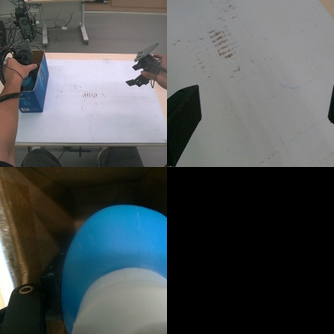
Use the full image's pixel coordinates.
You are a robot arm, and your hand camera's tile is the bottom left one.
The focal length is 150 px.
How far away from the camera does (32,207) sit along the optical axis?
9.6 centimetres

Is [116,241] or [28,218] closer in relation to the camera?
[116,241]

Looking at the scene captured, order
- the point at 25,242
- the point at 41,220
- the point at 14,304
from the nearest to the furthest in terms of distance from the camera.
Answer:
1. the point at 14,304
2. the point at 25,242
3. the point at 41,220

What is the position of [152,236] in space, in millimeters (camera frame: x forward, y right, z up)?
(67, 31, 7)

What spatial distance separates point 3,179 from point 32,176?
0.109 ft

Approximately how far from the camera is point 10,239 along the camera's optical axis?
0.073m

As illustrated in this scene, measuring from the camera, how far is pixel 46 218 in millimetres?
120

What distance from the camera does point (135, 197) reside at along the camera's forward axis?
209 millimetres

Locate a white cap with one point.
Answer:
(141, 306)

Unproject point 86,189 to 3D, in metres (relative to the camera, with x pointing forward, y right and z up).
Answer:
(0.221, 0.005, 0.089)

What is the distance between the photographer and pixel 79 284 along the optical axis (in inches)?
2.85

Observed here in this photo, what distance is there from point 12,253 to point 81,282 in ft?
0.115

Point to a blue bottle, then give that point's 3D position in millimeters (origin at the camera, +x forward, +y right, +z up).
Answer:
(125, 244), at (66, 19, 3)

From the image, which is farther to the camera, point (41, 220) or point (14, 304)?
point (41, 220)

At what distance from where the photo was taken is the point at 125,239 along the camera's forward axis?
67 millimetres

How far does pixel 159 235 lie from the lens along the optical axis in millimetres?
67

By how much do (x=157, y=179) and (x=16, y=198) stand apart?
4.04 inches

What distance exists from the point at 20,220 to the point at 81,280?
0.145ft

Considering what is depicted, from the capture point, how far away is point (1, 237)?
0.072 meters
